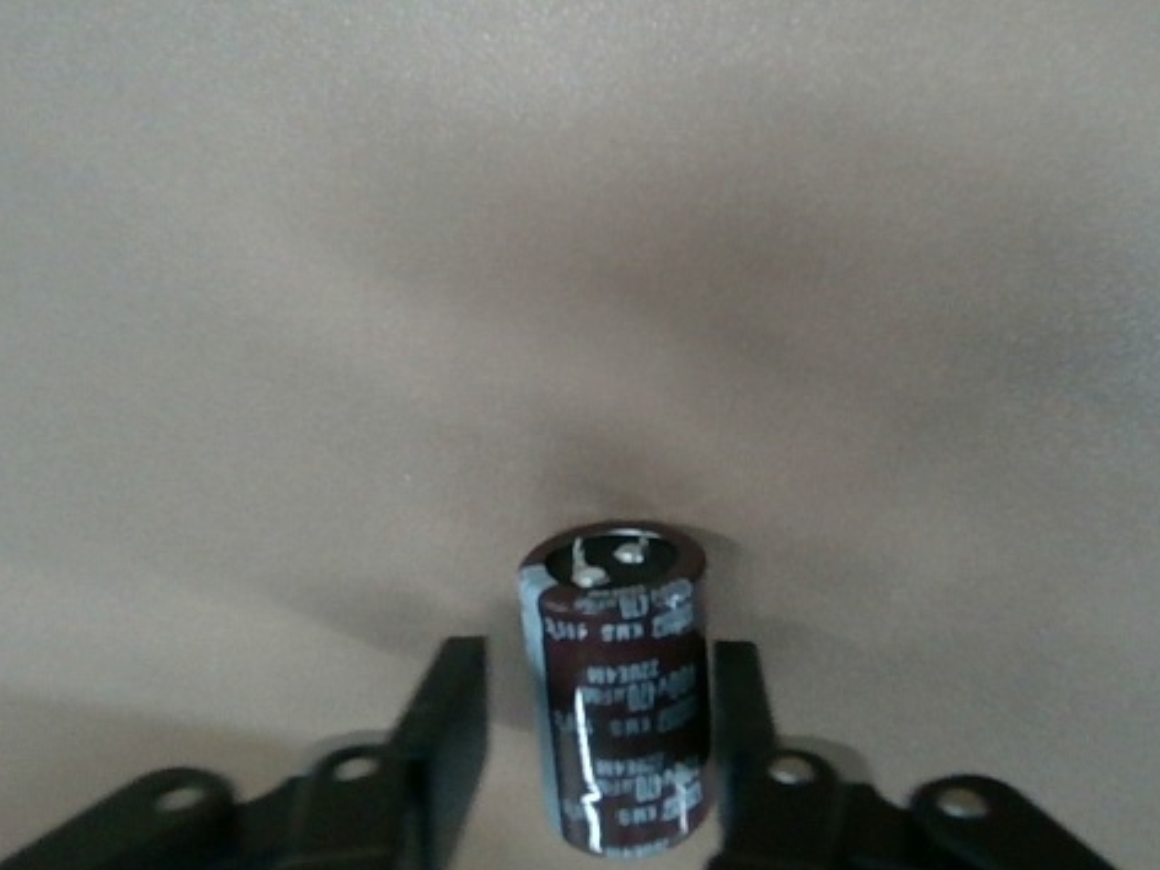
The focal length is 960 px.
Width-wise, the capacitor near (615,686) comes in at 27 mm.
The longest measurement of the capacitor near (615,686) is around 50 mm.
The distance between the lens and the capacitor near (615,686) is 139 mm.
